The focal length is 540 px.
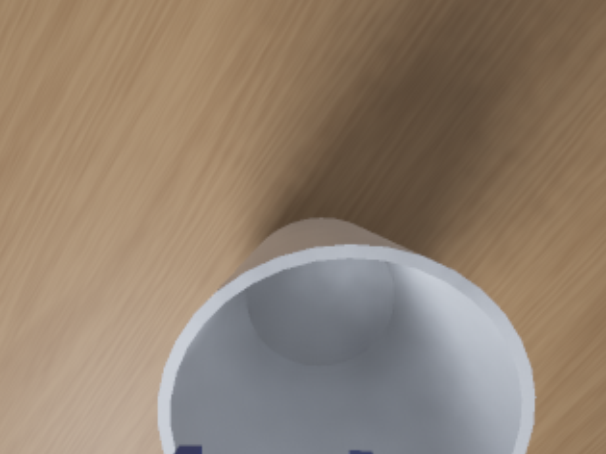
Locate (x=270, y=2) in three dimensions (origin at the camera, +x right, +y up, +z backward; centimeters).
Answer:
(-1.2, 7.2, -18.6)

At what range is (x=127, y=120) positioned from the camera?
192 mm

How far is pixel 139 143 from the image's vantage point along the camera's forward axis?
19.4 cm

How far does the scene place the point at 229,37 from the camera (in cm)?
18.7

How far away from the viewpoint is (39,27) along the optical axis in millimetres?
184

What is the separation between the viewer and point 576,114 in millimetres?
198

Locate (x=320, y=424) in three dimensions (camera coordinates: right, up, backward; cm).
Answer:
(0.5, -6.8, -18.1)

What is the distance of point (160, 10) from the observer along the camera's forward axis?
0.184m

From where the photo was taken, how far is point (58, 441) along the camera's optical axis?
0.220 metres

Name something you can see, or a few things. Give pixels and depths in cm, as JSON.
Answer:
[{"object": "cup", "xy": [343, 391], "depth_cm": 19.6}]

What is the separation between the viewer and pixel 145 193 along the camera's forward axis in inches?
7.78
